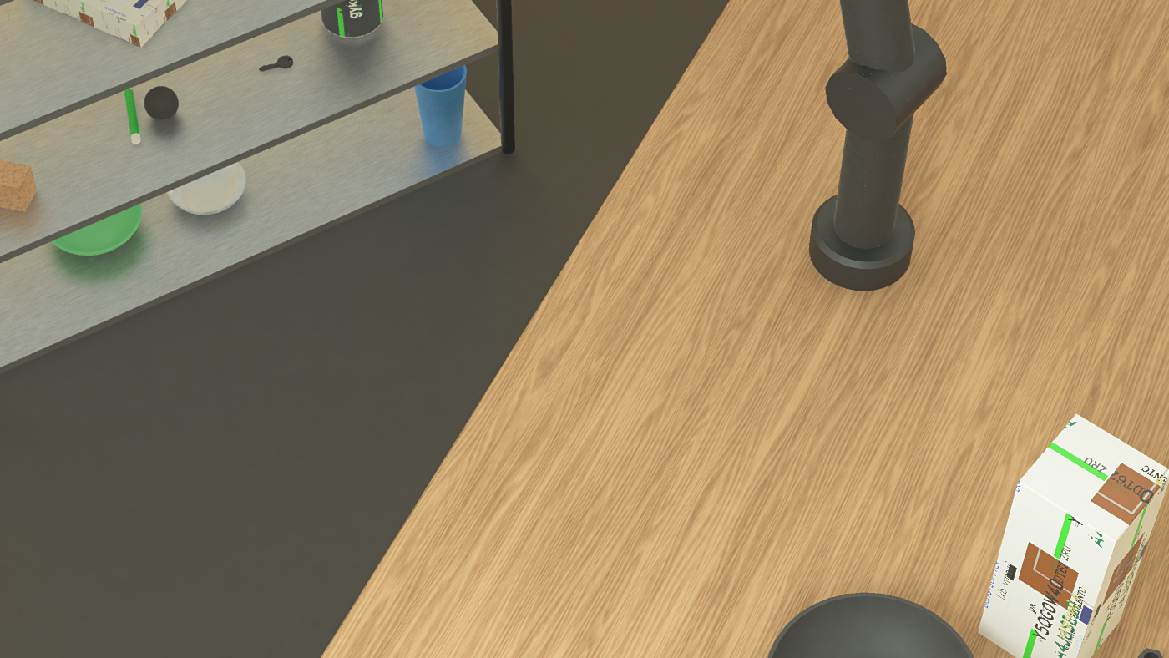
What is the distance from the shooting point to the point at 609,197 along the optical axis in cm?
190.6

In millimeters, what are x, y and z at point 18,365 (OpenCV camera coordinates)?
(-661, 42, 2754)

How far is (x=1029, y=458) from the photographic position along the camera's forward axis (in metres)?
1.75

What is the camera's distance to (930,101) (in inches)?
77.73

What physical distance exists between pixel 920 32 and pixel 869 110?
6.9 cm

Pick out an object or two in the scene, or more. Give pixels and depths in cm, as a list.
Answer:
- box [1072,544]: 151.4 cm

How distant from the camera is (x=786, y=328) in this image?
1824mm

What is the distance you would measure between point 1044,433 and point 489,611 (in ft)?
1.44

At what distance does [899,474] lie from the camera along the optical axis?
174.1 cm

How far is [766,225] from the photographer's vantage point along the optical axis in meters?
1.89

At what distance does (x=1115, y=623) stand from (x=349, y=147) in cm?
152.7

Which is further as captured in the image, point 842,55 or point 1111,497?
point 842,55

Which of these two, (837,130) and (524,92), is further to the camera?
(524,92)

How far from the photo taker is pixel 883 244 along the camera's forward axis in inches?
72.09

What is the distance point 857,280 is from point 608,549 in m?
0.31

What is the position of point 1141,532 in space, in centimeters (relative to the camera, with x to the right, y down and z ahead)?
(36.5, 13.3, 154.2)

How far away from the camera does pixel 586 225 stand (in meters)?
2.89

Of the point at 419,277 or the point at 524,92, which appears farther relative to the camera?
the point at 524,92
